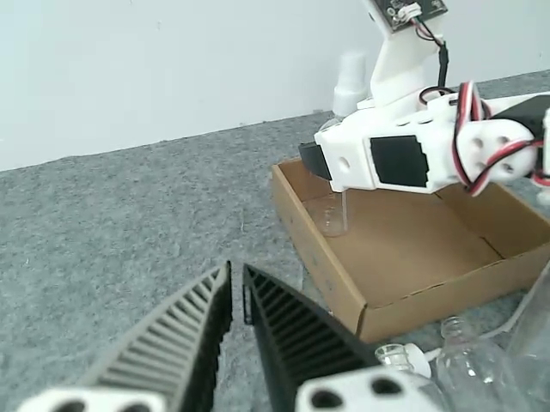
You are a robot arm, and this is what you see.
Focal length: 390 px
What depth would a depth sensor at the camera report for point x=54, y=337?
25.4 centimeters from the camera.
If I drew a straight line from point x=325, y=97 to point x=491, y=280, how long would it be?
My estimate is 27.3 centimeters.
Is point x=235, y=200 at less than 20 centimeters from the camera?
No.
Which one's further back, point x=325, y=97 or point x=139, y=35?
It's point x=325, y=97.
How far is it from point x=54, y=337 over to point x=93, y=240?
Close to 8.3 centimeters.
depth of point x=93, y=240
Point x=93, y=240 sits about 31.3 centimeters away.
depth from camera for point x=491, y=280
The depth is 24.2 centimeters.
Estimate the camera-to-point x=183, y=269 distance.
The depth is 28.9 centimeters.
